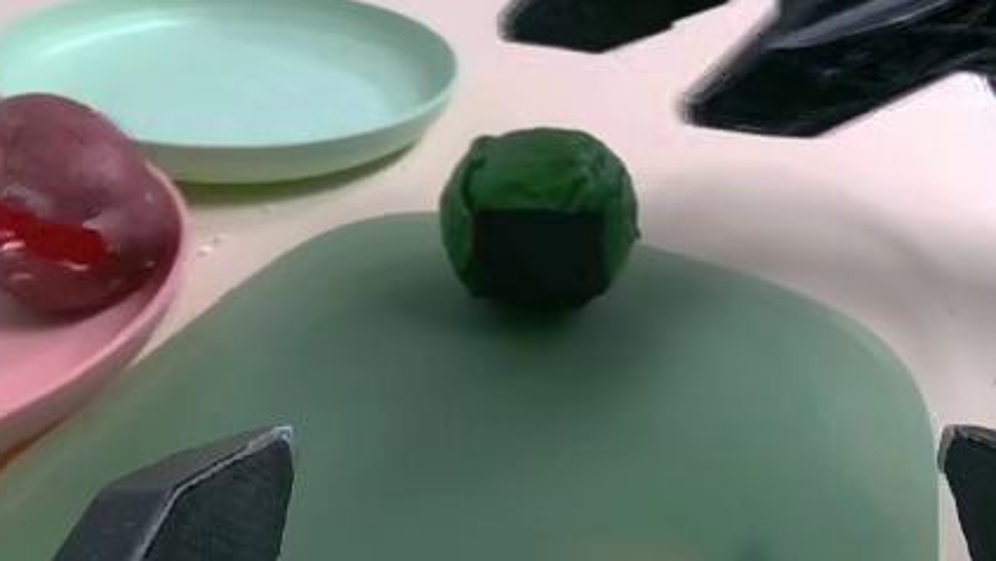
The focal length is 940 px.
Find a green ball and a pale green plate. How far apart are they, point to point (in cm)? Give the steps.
Green ball: pixel (538, 203), depth ≈ 25.8 cm
Pale green plate: pixel (238, 81), depth ≈ 42.0 cm
Offset in the image plane ≈ 16.1 cm
Depth offset = 42.0 - 25.8 = 16.2 cm
Straight-line distance = √(offset in the image plane² + depth offset²) = √(16.1² + 16.2²) = 22.8 cm
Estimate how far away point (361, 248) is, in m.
0.32
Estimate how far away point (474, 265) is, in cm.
26.9
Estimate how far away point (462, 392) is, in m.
0.26
